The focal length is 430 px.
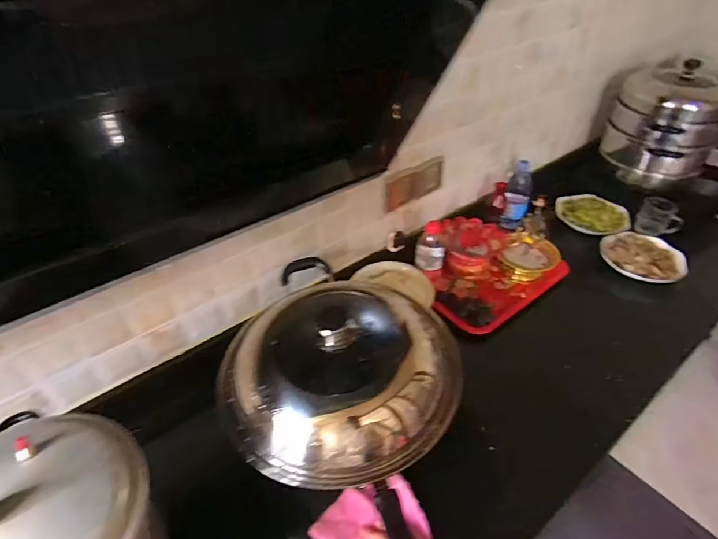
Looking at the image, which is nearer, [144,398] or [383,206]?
[144,398]

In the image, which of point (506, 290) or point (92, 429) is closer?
point (92, 429)

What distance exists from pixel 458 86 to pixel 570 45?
0.42 metres

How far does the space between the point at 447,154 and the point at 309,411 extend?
68.3 centimetres

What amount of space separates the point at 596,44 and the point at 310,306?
108.2 cm

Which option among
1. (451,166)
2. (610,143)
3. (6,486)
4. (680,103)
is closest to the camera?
(6,486)

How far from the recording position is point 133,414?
2.628 feet

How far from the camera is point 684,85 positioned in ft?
4.12

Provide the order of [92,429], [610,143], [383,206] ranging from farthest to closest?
1. [610,143]
2. [383,206]
3. [92,429]

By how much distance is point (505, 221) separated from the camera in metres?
1.31

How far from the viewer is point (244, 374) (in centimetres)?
62.8

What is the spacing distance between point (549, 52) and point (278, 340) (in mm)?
971

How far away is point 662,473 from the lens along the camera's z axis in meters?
1.60

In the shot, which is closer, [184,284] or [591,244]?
[184,284]

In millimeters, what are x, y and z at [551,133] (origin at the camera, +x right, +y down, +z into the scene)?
(586, -411, 1301)

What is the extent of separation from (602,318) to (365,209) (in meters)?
0.86

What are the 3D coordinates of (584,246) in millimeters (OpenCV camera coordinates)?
(676, -70, 1283)

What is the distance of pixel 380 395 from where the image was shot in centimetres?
64.7

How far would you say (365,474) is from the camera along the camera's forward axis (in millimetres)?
549

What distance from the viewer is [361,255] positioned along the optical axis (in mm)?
1007

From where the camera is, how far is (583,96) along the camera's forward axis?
49.25 inches

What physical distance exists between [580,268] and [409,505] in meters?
0.97

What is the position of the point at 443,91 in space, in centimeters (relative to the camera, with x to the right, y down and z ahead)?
(17.6, -37.1, 89.6)
